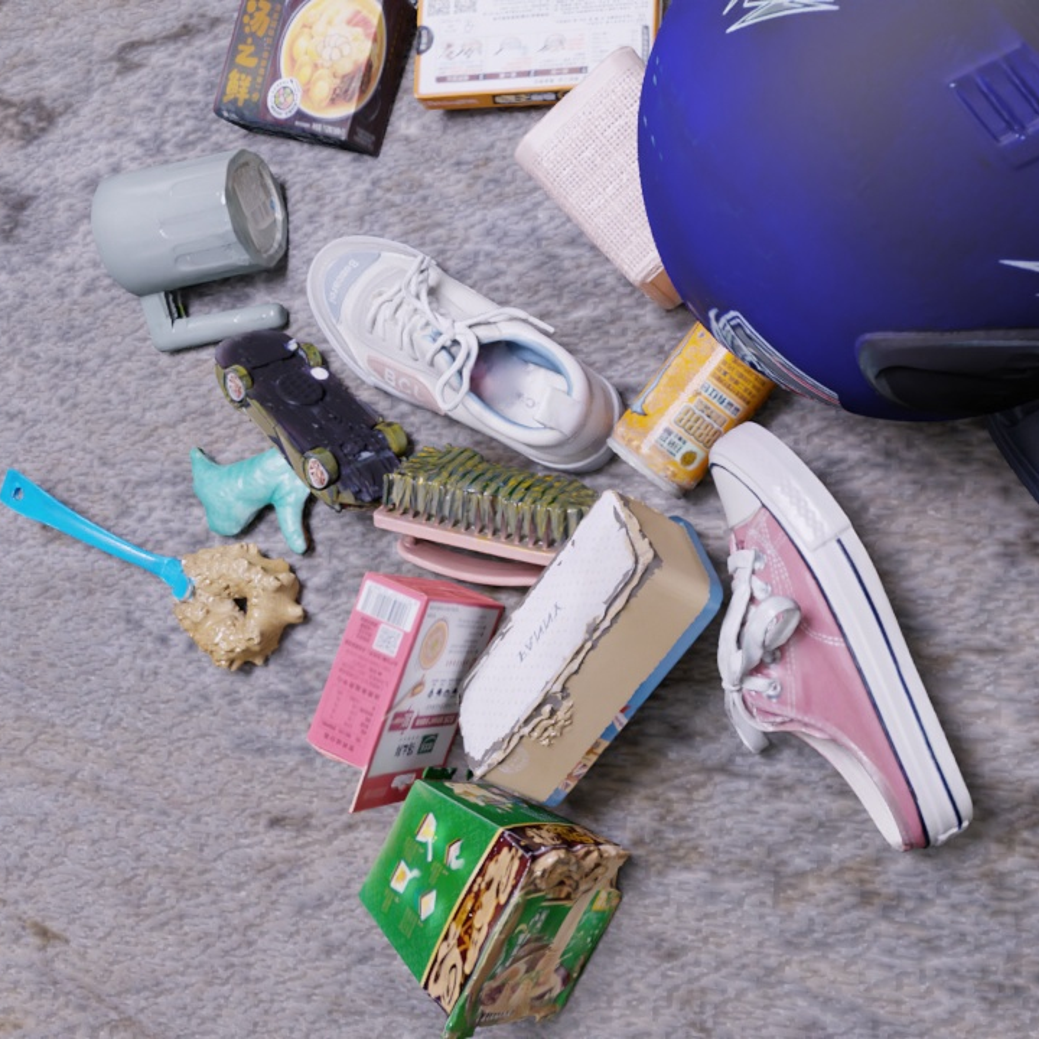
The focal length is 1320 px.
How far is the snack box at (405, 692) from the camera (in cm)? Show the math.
Opposite edges: (439, 580), (354, 812)
Real size ~ 14.4 cm
Size in pixels = sqrt((439 - 354)**2 + (812 - 580)**2) = 247 px
Distance from the camera = focal length * real size / size in pixels = 1320 * 14.4 / 247 = 77.0 cm
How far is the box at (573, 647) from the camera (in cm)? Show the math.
Opposite edges: (682, 521), (485, 781)
Real size ~ 17.9 cm
Size in pixels = sqrt((682 - 485)**2 + (781 - 521)**2) = 326 px
Distance from the camera = focal length * real size / size in pixels = 1320 * 17.9 / 326 = 72.5 cm
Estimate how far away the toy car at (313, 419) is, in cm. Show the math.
Opposite edges: (219, 343), (382, 496)
Real size ~ 14.3 cm
Size in pixels = sqrt((382 - 219)**2 + (496 - 343)**2) = 224 px
Distance from the camera = focal length * real size / size in pixels = 1320 * 14.3 / 224 = 84.3 cm
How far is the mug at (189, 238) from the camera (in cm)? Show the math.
Opposite edges: (98, 253), (287, 215)
Real size ~ 13.1 cm
Size in pixels = sqrt((287 - 98)**2 + (253 - 215)**2) = 193 px
Distance from the camera = focal length * real size / size in pixels = 1320 * 13.1 / 193 = 89.6 cm
